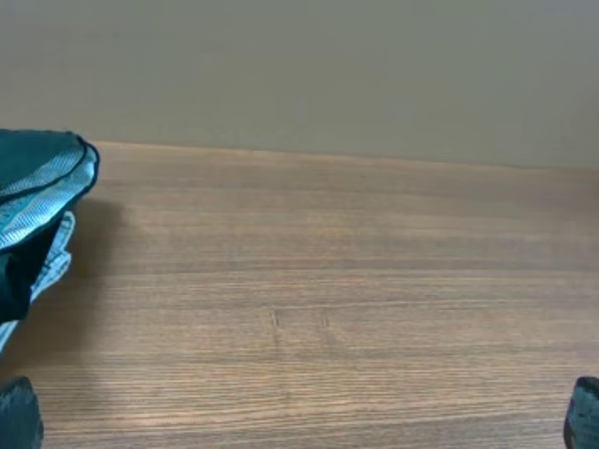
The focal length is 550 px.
What distance is the plain beige wall @ (356, 25) from the camera at (centimetres)? Digits only.
56.0

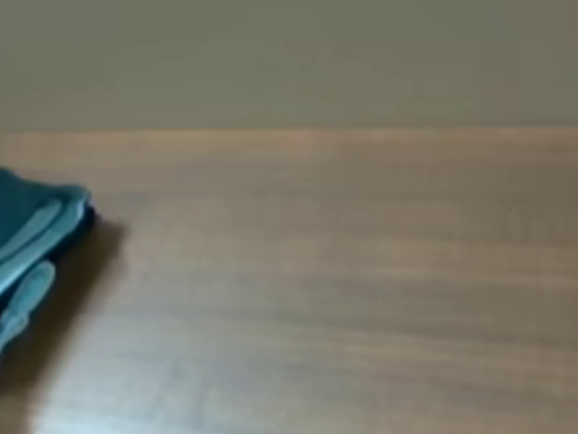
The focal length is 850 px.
What distance is point (307, 152) from the camera at (centimetres)? Digits only.
80.6

